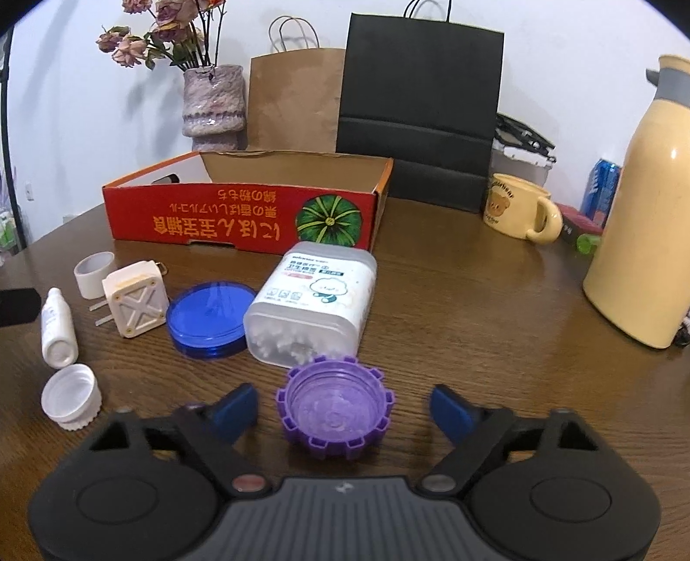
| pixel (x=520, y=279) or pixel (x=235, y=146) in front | Pixel (x=520, y=279). |
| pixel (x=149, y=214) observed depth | 12.1 inches. |
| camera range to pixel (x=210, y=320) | 7.6 inches. |
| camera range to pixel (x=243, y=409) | 4.4 inches. |
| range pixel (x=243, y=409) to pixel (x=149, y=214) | 11.5 inches. |
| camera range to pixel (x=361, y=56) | 17.2 inches. |
